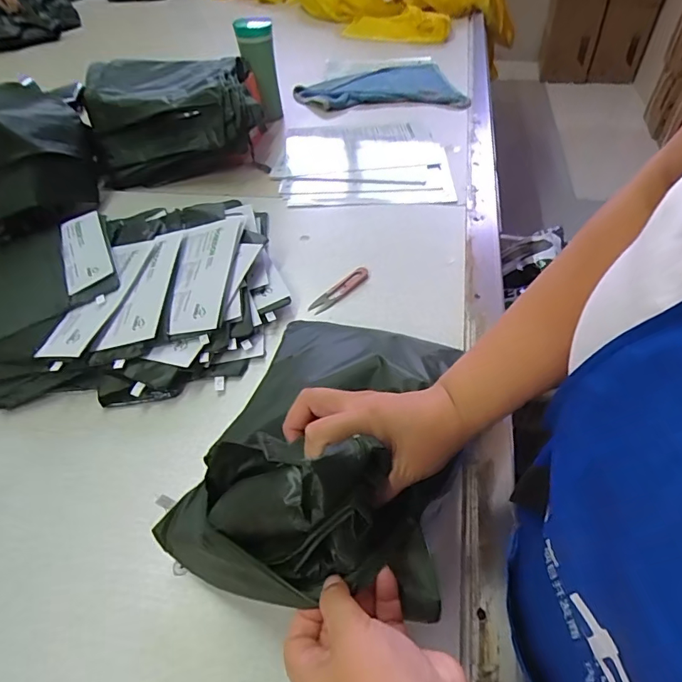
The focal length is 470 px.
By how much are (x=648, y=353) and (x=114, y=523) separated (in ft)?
1.50

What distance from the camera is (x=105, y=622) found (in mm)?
387

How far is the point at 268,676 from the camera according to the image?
0.35 m

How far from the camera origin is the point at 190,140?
2.681 ft

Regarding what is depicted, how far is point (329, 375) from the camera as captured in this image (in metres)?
0.44

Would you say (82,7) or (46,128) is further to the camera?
(82,7)

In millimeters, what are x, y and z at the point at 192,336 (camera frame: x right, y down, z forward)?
(-173, -5, 546)

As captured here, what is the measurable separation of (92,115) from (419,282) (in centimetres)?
69.3

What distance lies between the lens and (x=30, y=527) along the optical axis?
1.458 ft

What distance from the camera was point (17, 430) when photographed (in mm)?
516

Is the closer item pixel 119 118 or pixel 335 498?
pixel 335 498

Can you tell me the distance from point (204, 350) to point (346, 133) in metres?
0.69

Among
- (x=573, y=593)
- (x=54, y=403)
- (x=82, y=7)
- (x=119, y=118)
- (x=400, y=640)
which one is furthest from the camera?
(x=82, y=7)

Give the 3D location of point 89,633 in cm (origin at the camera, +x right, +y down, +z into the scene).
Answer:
(-20.6, 24.0, 38.3)

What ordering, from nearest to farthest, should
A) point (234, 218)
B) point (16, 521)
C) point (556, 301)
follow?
point (556, 301), point (16, 521), point (234, 218)

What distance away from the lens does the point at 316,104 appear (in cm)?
108.6

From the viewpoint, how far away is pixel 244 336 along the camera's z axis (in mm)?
570

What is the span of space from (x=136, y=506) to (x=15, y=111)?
611 mm

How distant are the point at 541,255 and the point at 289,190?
77.9 cm

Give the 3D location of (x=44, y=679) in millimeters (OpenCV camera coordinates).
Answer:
(-231, 264, 365)

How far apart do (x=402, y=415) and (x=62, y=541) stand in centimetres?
34.8

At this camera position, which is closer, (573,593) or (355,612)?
(573,593)

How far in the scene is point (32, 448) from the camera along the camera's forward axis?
0.50 m
